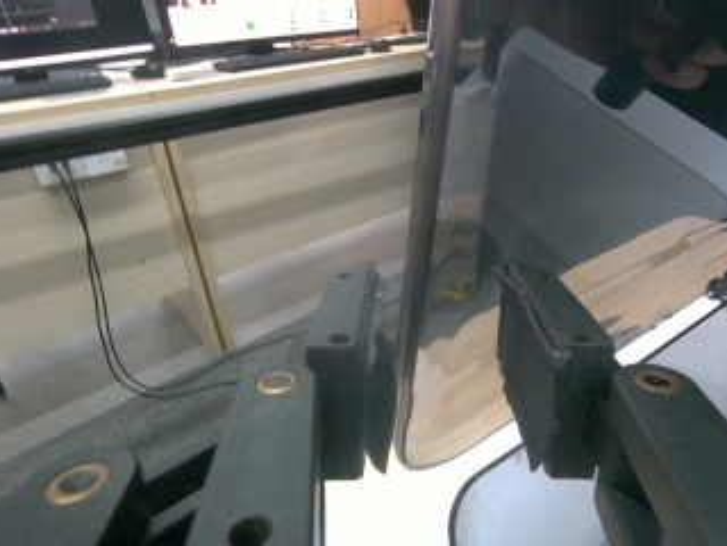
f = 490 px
> How far away from the viewer does point (364, 71) sit in meters? Format: JSON
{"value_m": 1.06}
> At what distance from the camera does point (216, 210) appear in meters? Format: JSON
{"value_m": 1.30}
> is point (264, 51) more distant from the lens than point (35, 55)
Format: JSON
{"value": true}
> Work out how far point (148, 194) is from the camera's viewpoint. (in meters) Format: JSON
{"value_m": 1.17}
> Measure point (216, 210) to point (212, 326), straight line. (in meters) Format: JSON
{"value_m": 0.34}
> Can you estimate how far point (148, 194) is from point (21, 349) in meters? Format: JSON
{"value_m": 0.44}
> Check if point (21, 349) is closer to camera than point (212, 326). Format: JSON
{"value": true}
> Roughly how far is point (35, 55) from point (364, 71) in the actual scene in meters? Format: JSON
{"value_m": 0.84}
